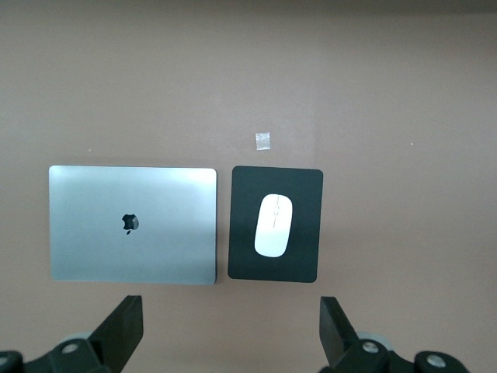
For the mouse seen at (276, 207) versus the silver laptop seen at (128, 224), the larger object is the silver laptop.
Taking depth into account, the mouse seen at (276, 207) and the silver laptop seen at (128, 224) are 27.0 cm apart.
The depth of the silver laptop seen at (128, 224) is 54.3 cm.
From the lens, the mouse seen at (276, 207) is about 54.1 cm away.
